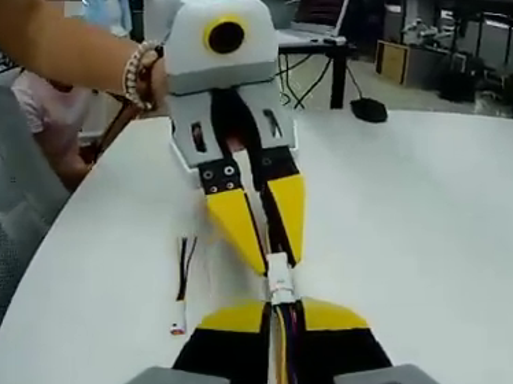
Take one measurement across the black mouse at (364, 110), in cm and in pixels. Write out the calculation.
Actual size ~ 7.0 cm
Endpoints: (351, 110), (386, 110)
Apparent size = 386 - 351 = 35 px
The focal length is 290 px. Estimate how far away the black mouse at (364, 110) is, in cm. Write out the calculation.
Depth = focal length * actual size / apparent size = 290 * 7.0 / 35 = 58.0 cm
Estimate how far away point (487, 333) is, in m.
0.15
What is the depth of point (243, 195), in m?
0.15
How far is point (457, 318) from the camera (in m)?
0.17
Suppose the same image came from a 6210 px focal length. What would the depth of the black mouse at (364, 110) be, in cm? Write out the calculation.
Depth = focal length * actual size / apparent size = 6210 * 7.0 / 35 = 1242.0 cm
